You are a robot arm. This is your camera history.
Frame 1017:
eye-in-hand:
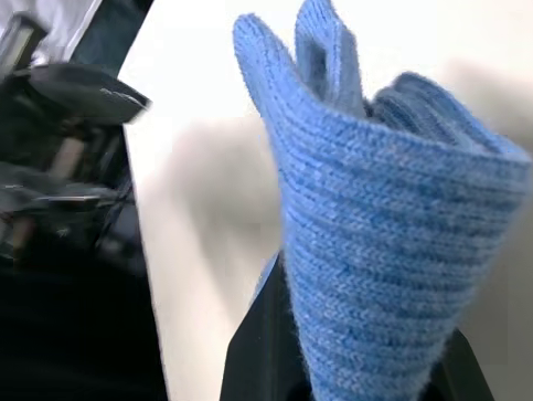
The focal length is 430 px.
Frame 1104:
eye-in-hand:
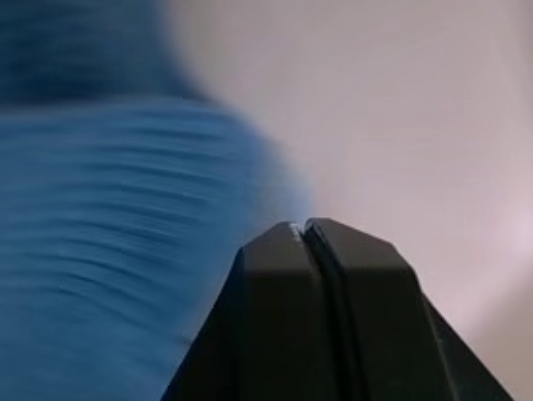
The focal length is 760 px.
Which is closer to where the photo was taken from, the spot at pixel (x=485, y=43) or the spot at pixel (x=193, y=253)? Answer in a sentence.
I'd say the spot at pixel (x=193, y=253).

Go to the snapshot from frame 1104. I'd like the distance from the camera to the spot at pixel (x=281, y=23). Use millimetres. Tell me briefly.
Depth: 170 millimeters.

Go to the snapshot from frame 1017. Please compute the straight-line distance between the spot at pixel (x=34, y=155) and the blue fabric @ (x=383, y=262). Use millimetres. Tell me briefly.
Roughly 191 millimeters in a straight line.

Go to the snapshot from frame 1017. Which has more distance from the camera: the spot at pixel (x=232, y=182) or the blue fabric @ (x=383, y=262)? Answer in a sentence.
The spot at pixel (x=232, y=182) lies farther out.

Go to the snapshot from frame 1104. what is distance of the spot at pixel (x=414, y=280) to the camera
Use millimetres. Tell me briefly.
Roughly 77 millimeters.

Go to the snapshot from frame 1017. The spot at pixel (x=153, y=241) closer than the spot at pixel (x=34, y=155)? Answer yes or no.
no

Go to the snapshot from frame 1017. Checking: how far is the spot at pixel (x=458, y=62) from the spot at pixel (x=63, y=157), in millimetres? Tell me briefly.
Straight line: 175 millimeters.

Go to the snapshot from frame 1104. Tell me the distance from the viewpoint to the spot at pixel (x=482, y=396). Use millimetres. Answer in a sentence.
The camera is 68 millimeters from the spot at pixel (x=482, y=396).

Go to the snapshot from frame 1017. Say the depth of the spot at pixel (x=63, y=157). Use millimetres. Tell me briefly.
Somewhere near 207 millimeters.

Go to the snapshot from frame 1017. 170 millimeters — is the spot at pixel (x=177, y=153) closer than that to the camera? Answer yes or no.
no

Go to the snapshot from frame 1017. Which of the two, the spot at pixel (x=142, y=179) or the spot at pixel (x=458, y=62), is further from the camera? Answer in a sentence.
It's the spot at pixel (x=142, y=179).

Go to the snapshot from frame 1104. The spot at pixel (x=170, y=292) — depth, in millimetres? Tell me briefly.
137 millimeters or so.

